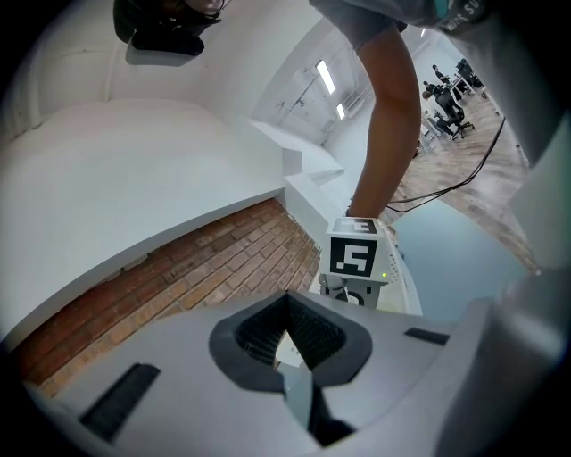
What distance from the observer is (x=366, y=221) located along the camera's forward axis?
160mm

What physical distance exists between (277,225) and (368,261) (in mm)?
752

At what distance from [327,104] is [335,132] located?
1.584 m

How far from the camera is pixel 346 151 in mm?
4601

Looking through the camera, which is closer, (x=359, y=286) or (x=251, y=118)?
(x=359, y=286)

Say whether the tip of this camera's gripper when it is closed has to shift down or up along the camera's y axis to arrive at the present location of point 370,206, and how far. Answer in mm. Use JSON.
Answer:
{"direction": "up", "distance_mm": 83}

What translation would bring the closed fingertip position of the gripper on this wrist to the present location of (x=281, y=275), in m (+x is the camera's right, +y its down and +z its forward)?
(-0.021, 0.201, 0.562)

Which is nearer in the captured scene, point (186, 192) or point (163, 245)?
point (163, 245)

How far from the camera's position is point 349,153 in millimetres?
4569

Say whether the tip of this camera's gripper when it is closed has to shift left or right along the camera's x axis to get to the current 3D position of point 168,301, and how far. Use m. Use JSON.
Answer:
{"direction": "left", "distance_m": 0.395}

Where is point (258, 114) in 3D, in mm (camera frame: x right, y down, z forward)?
(-232, -1009, 1003)

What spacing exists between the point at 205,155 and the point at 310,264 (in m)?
0.928

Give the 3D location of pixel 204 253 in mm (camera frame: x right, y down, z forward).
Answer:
(-330, 116, 509)

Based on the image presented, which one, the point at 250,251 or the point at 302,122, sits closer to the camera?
the point at 250,251

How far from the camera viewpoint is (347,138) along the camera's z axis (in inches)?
174.40

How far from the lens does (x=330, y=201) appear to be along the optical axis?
3.948ft

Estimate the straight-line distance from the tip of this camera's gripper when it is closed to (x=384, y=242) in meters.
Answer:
0.104

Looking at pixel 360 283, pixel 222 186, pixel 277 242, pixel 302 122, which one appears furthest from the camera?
pixel 302 122

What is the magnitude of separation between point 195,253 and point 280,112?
2.980m

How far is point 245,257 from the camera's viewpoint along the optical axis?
616 mm

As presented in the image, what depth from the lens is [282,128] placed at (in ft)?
8.724

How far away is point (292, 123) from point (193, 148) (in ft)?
9.982

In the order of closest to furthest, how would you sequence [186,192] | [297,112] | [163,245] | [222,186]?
[163,245] < [186,192] < [222,186] < [297,112]

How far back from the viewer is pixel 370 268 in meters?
0.134

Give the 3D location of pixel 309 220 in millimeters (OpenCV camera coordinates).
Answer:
(183, -39, 976)

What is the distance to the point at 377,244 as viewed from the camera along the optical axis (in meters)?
0.123

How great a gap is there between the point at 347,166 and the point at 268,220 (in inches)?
206.92
